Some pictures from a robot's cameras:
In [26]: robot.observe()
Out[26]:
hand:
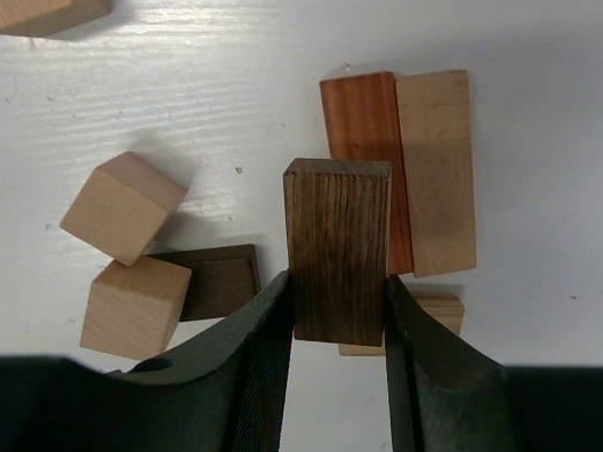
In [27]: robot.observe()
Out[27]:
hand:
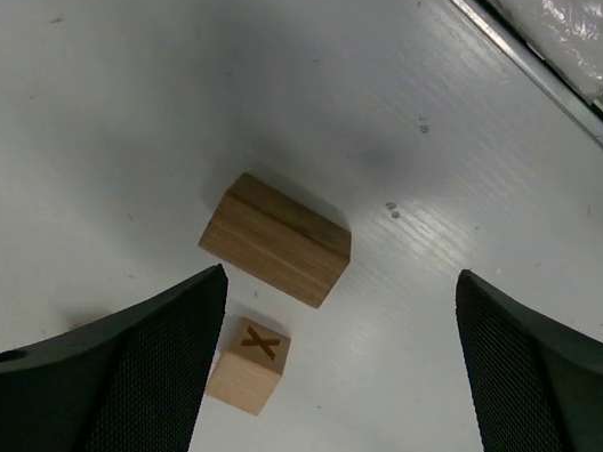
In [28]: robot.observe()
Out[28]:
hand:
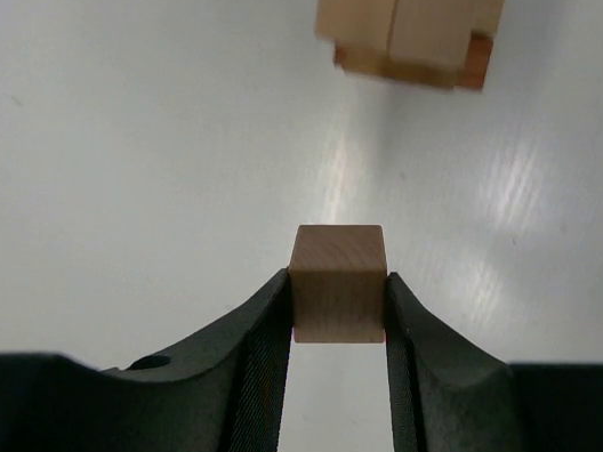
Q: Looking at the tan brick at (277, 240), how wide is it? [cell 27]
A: 0.039 meters
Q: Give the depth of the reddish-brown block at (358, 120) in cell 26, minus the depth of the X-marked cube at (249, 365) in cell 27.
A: -0.033 meters
